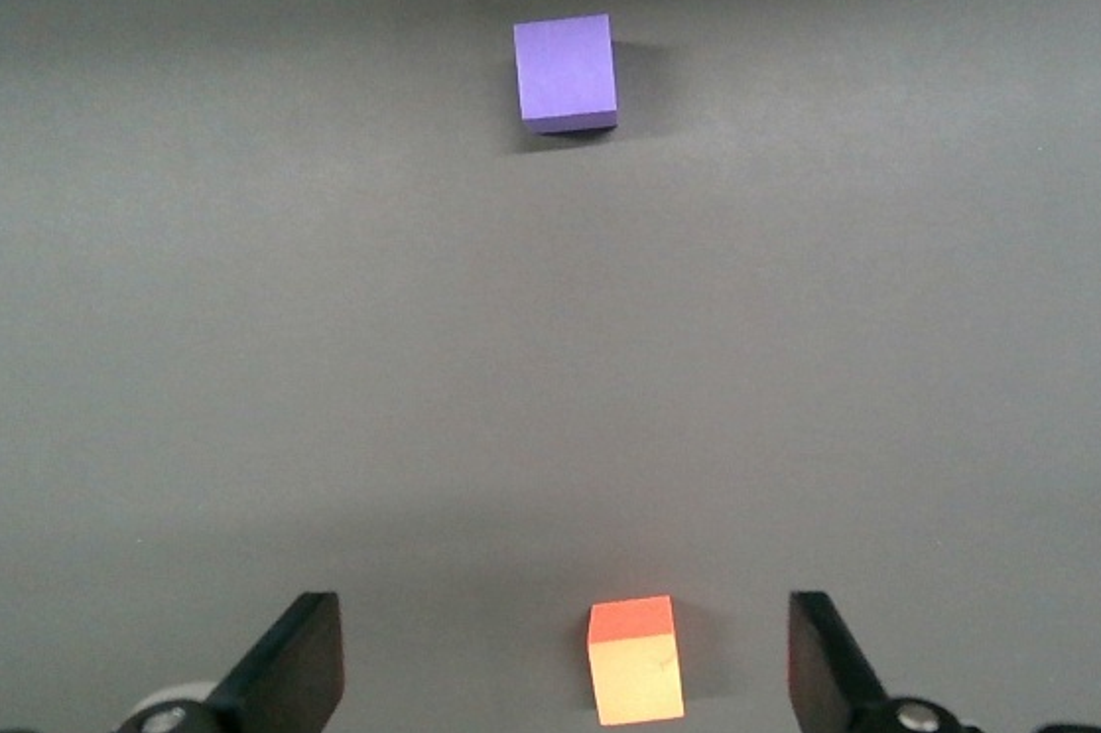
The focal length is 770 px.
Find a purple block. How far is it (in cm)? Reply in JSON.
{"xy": [566, 79], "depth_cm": 47.8}
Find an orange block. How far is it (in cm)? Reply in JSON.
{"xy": [631, 647], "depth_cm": 52.3}
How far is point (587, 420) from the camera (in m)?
0.563
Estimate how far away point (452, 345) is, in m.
0.561
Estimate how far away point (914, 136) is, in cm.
52.8
